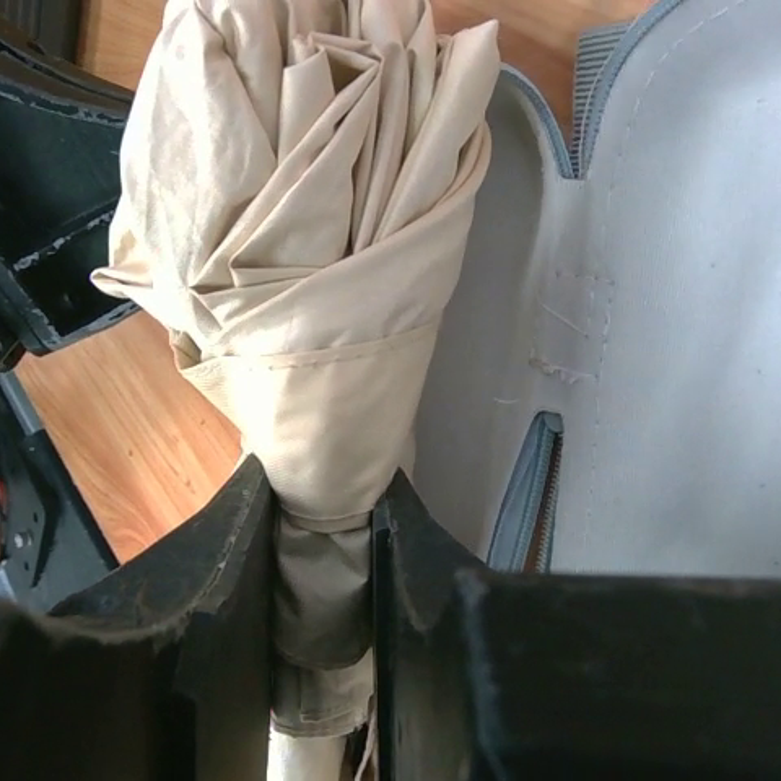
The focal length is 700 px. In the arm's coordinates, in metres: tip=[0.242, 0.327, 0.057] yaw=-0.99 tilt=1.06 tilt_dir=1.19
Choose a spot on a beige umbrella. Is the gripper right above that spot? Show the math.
Beige umbrella: at (305, 153)
Where the gripper would land: (465, 444)
Offset right in the picture ≈ 0.029 m (measured parallel to the ground, though from here the point appears left of the landing spot)
Offset up in the picture ≈ 0.057 m
Picture right, in the arm's axes = (cos(yaw), sin(yaw)) = (cos(-0.99), sin(-0.99)) = (0.549, -0.836)
Picture up, in the arm's axes = (-sin(yaw), cos(yaw)) = (0.836, 0.549)
Move = offset right * picture right + offset up * picture up = 0.029 * (0.549, -0.836) + 0.057 * (0.836, 0.549) = (0.064, 0.007) m
Target = tip + move = (0.242, 0.327) + (0.064, 0.007) = (0.306, 0.334) m
Length of the move = sqrt(0.064^2 + 0.007^2) = 0.064 m
Lined up (within 0.02 m)? 0.064 >= 0.02, so no
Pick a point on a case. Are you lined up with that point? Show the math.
Case: at (736, 397)
Where the gripper would land: (465, 444)
Offset right in the picture ≈ 0.065 m
Offset up in the picture ≈ 0.016 m
Picture right, in the arm's axes = (cos(yaw), sin(yaw)) = (cos(-0.99), sin(-0.99)) = (0.549, -0.836)
Picture up, in the arm's axes = (-sin(yaw), cos(yaw)) = (0.836, 0.549)
Move = offset right * picture right + offset up * picture up = 0.065 * (0.549, -0.836) + 0.016 * (0.836, 0.549) = (0.049, -0.046) m
Target = tip + move = (0.242, 0.327) + (0.049, -0.046) = (0.291, 0.281) m
Length of the move = sqrt(0.049^2 + (-0.046)^2) = 0.067 m
Lined up (within 0.02 m)? 0.067 >= 0.02, so no
